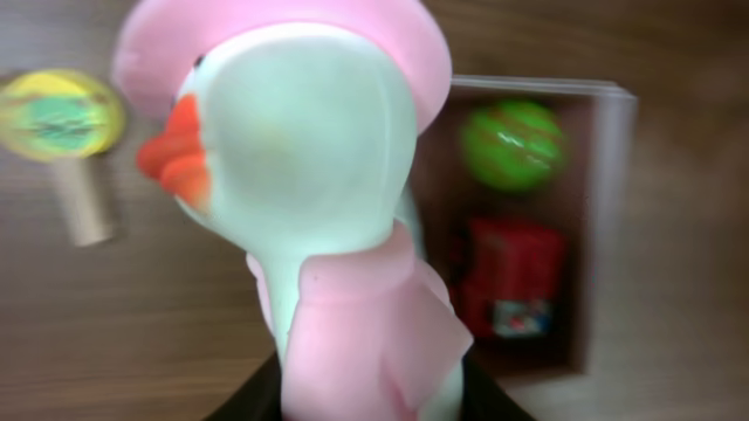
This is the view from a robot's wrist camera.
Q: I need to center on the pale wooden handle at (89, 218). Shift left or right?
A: Left
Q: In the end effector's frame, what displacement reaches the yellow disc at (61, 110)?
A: 7.0in to the left, 1.2in up and 5.7in forward
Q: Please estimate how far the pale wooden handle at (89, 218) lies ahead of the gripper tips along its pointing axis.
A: 5.2in
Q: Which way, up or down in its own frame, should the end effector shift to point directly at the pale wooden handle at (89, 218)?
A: Down
